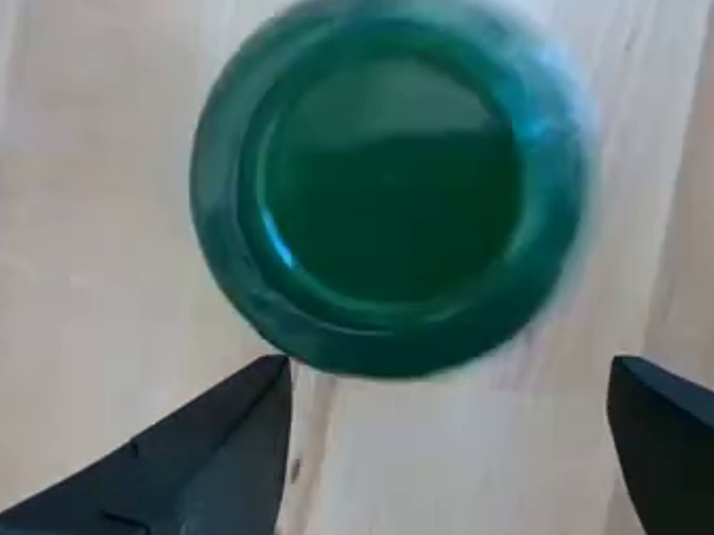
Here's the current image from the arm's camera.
**Question:** I need to line up with the green-lidded jar at (392, 149). How far sideways? Measure in cm. No need to be exact. Write numbers in words.
**Answer:** One centimetre to the left

**Question:** In the wrist cam, what up/down offset separates the end effector's pointing axis from the green-lidded jar at (392, 149)? Measure in cm. No need to be exact. Write numbers in words.
**Answer:** Four centimetres up

**Question:** Compute the depth of the green-lidded jar at (392, 149) in camera coordinates. Measure in cm. No need to be exact. Write numbers in words.
**Answer:** Eight centimetres

